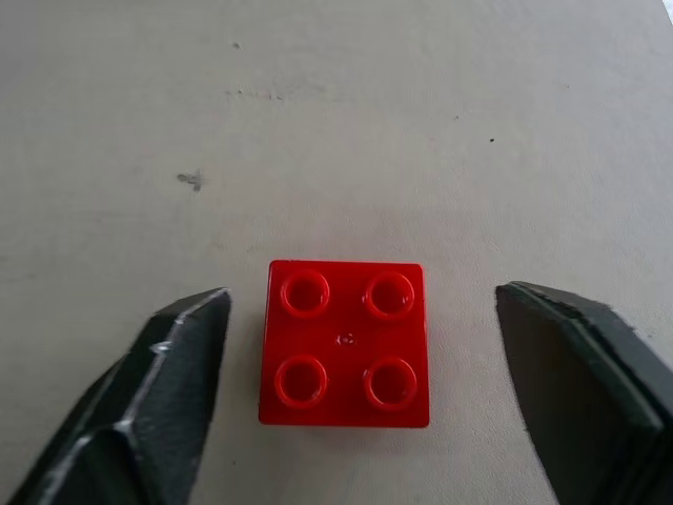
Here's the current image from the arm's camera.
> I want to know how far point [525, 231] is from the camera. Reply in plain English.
I'd estimate 12.7 centimeters.
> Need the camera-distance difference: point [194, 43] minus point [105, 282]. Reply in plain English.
Just about 2.8 centimeters.
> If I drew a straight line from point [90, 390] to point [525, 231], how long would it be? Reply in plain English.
I get 11.9 centimeters.
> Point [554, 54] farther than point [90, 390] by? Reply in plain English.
Estimated 8.8 centimeters.
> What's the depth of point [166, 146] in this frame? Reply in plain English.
The camera is 13.2 centimeters from point [166, 146].
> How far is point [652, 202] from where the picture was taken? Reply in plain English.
13.2 centimeters.
